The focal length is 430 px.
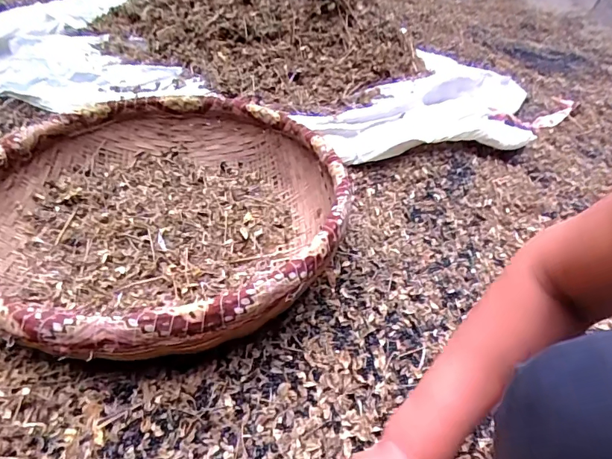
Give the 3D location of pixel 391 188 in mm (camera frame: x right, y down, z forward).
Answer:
(178, -84, 906)

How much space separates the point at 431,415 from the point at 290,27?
1014mm

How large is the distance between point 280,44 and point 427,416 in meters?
0.977

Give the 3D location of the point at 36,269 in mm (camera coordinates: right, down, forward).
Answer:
(-399, 59, 637)

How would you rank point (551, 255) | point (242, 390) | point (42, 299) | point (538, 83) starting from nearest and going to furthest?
1. point (551, 255)
2. point (242, 390)
3. point (42, 299)
4. point (538, 83)

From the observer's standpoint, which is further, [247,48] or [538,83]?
[538,83]

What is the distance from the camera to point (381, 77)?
3.649 ft

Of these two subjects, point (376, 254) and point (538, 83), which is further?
point (538, 83)

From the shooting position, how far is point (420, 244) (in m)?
0.803

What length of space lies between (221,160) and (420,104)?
1.699ft

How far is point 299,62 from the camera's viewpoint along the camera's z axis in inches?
43.77

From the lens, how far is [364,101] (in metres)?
1.091

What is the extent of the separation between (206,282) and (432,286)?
1.207ft

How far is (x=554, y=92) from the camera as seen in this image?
1.607 metres

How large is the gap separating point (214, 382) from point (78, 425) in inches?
6.04

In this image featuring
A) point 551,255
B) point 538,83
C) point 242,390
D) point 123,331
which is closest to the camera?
point 551,255

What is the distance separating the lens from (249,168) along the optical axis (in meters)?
0.857

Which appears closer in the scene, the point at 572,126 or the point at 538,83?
the point at 572,126

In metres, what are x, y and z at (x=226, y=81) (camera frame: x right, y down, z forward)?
(-0.197, -0.364, 1.068)

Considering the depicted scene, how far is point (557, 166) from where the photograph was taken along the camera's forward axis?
3.657 ft

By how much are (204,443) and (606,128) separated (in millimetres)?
1507

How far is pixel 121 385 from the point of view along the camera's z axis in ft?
1.744

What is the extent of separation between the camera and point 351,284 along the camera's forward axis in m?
0.691
